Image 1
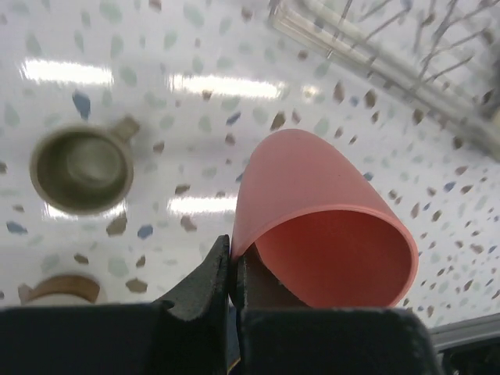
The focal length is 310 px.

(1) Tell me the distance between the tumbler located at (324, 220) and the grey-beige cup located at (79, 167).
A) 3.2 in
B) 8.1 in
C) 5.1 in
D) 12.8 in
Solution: B
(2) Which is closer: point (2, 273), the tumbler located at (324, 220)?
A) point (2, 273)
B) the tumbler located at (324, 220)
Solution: B
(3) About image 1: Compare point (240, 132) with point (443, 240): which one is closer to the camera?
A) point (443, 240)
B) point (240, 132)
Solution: B
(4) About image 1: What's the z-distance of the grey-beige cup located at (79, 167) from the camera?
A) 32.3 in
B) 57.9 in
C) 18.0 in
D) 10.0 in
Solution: D
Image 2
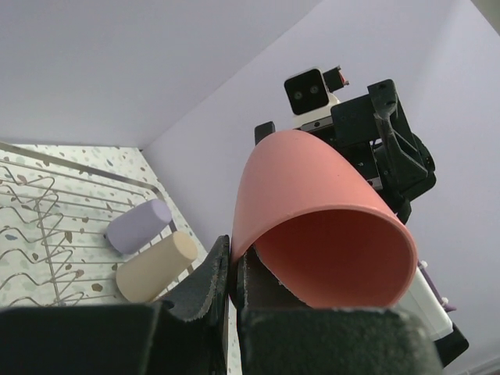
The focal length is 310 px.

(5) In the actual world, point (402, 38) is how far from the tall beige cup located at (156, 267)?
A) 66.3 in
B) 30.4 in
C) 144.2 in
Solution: B
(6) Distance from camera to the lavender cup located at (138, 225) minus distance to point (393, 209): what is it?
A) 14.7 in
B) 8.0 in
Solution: B
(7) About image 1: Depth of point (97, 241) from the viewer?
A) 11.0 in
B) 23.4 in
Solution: A
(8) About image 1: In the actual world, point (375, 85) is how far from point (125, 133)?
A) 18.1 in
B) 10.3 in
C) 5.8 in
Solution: B
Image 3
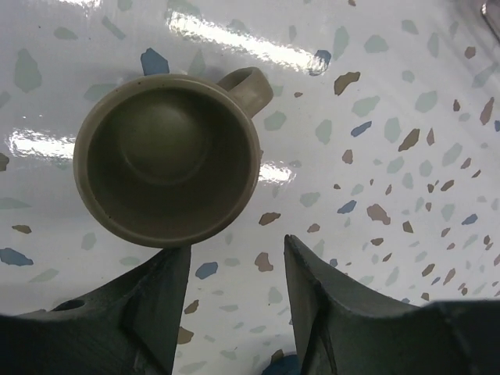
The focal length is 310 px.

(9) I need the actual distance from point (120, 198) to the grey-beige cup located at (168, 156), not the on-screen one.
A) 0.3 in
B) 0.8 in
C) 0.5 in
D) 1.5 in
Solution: D
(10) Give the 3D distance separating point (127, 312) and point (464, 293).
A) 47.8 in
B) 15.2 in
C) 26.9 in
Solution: B
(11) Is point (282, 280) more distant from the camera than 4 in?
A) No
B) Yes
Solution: B
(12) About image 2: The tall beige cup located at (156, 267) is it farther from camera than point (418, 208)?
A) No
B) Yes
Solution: A
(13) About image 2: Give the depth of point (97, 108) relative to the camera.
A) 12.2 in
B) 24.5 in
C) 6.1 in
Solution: B
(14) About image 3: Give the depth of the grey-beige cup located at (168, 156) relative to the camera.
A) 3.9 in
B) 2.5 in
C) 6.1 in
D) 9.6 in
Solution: C
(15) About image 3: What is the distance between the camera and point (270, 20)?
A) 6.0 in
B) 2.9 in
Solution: A
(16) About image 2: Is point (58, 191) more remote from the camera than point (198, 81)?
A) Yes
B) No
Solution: B
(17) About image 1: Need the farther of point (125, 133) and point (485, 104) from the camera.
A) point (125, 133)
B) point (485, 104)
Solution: B
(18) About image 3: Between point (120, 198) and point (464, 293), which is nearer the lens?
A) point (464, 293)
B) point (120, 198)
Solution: B
